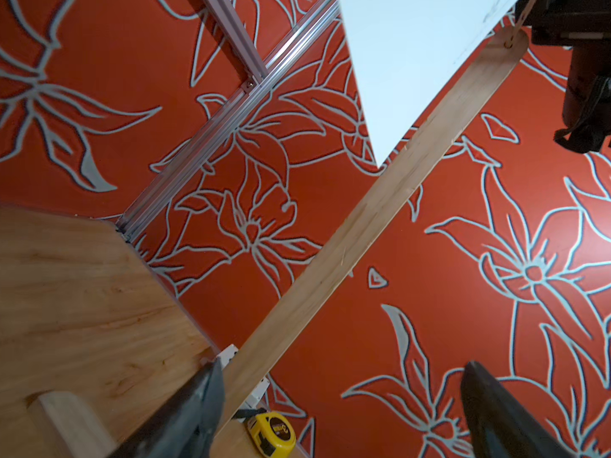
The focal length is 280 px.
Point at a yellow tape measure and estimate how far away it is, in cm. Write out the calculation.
Pixel: (270, 429)
Edge pixels: (255, 444), (291, 426)
Span in pixels = sqrt((291 - 255)**2 + (444 - 426)**2) = 40 px
Physical span ~ 5.1 cm
Depth = focal length * physical span / span in pixels = 280 * 5.1 / 40 = 35.7 cm
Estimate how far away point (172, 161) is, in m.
0.58
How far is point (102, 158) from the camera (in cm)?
46.5
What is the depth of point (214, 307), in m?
0.56
